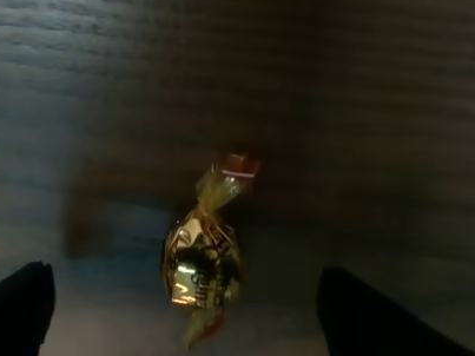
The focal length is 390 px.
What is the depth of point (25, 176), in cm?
9.8
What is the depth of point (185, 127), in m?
0.093
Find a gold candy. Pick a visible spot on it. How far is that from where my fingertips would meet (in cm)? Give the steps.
Where the fingertips would meet: at (191, 266), depth ≈ 9.9 cm
Gold candy: at (202, 259), depth ≈ 9.3 cm
Ahead = object depth − fingertip depth = 9.3 − 9.9 = -0.6 cm
Right of the fingertips ≈ 0.3 cm
Down from the fingertips ≈ -0.4 cm
Distance = √(ahead² + right² + down²) = √((-0.6)² + 0.3² + (-0.4)²) = 0.8 cm
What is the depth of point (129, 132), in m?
0.094
